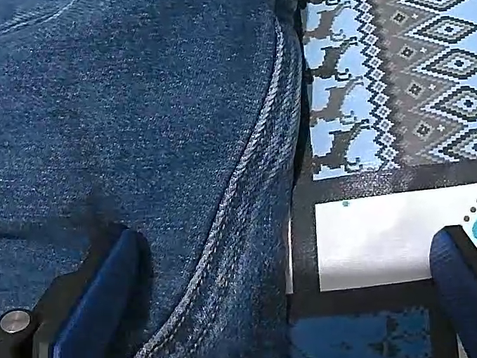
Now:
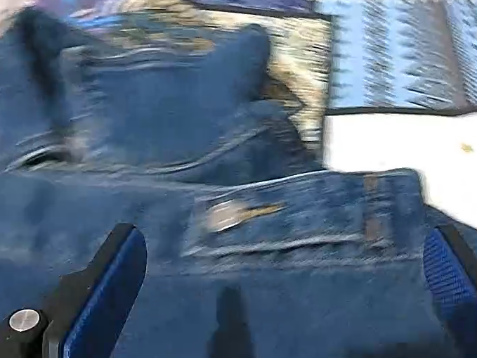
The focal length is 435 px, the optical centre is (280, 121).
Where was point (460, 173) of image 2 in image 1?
out of view
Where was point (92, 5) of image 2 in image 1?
out of view
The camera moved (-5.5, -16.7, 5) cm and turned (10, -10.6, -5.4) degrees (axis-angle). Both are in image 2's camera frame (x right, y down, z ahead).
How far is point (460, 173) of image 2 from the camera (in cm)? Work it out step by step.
In image 1: out of view, so can't triangulate
Depth by eye ≈ 20.7 cm
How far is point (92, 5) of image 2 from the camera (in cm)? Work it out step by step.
In image 1: out of view, so can't triangulate
Depth by eye ≈ 33.9 cm
